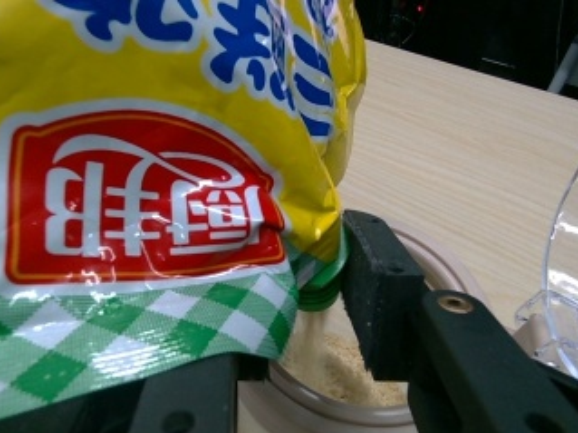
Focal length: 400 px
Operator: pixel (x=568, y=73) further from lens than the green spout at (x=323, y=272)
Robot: Yes.
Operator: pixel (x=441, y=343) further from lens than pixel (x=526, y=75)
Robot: No.
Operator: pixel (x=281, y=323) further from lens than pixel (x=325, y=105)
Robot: No.
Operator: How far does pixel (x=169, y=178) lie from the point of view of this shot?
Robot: 0.065 m.
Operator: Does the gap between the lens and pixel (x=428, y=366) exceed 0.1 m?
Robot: No.
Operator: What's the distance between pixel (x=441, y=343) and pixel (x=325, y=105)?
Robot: 0.055 m.
